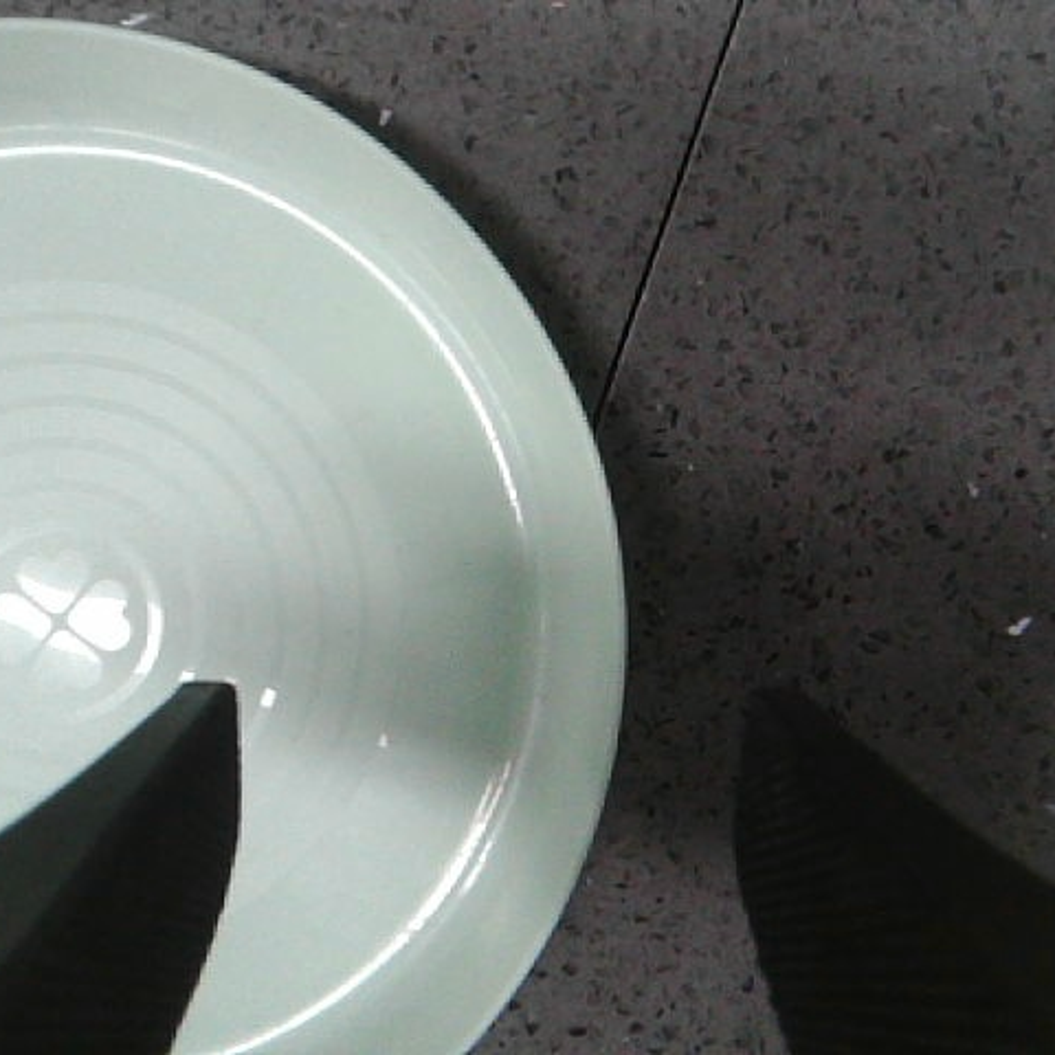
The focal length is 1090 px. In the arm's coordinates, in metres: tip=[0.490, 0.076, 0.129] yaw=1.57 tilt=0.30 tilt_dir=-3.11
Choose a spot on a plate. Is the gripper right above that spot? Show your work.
Plate: at (174, 396)
Spot straight below the gripper: (495, 633)
Gap right in the image ≈ -0.056 m
Gap up in the image ≈ 0.040 m
Image right, in the arm's axes = (cos(yaw), sin(yaw)) = (cos(1.57), sin(1.57)) = (0.001, 1.000)
Image up, in the arm's axes = (-sin(yaw), cos(yaw)) = (-1.000, 0.001)
Move = gap right · image right + gap up · image up = -0.056 · (0.001, 1.000) + 0.040 · (-1.000, 0.001) = (-0.040, -0.056) m
Goal = tip + move = (0.490, 0.076) + (-0.040, -0.056) = (0.450, 0.020) m
Length of the move = √((-0.040)² + (-0.056)²) = 0.069 m
Lined up (within 0.02 m)? 0.069 ≥ 0.02, so no
